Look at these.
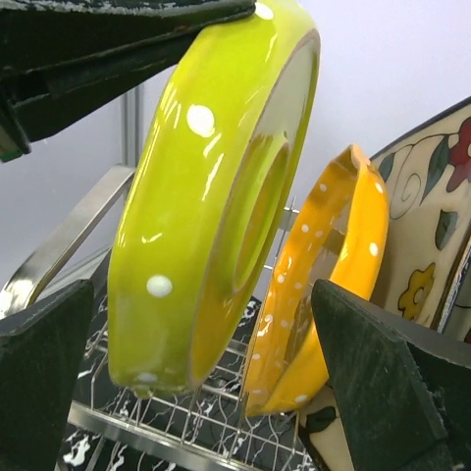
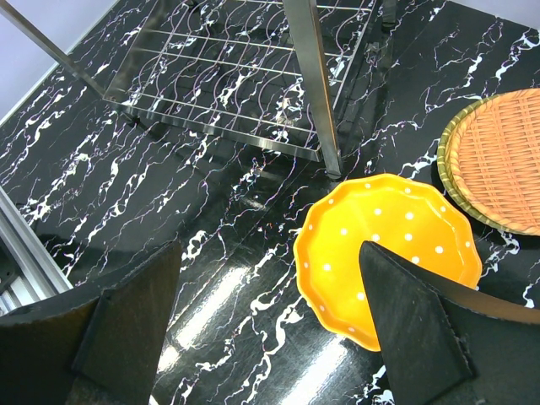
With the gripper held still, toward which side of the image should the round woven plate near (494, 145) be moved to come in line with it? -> Left.
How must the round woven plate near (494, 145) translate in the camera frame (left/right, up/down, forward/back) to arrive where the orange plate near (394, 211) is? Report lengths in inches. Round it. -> 5in to the left, 3in down and 0in forward.
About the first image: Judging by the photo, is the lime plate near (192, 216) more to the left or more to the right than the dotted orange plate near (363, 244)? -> Left.
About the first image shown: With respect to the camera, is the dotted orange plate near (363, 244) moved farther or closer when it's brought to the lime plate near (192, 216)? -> Closer.
